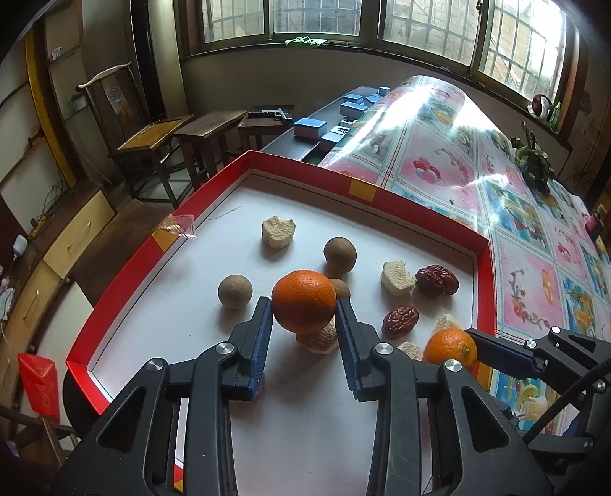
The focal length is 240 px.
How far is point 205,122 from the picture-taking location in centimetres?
107.4

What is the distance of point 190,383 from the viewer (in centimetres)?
6.3

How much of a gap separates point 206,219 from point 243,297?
3.91 inches

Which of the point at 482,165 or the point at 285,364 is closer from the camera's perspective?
the point at 285,364

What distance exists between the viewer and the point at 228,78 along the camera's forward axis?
123.7 centimetres

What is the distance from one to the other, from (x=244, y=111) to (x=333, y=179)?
48.22 inches

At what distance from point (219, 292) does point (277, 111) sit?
45.70 inches

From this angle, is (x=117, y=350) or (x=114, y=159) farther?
(x=114, y=159)

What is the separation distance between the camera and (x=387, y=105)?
0.328 m

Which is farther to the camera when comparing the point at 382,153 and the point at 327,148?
the point at 327,148

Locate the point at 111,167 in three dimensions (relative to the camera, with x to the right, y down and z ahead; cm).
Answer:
(-137.5, -59.1, 119.6)

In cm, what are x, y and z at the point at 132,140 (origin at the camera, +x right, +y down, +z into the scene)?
(-101.2, -64.9, 101.8)

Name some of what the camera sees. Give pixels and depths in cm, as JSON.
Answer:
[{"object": "red-rimmed tray", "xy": [126, 275], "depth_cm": 13.7}]

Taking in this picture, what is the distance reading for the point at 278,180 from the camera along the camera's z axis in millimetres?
239

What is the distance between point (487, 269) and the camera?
161 millimetres

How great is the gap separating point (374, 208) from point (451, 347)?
0.148 metres

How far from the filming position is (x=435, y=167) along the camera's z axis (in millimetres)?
276

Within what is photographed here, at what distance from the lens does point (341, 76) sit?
3.415ft
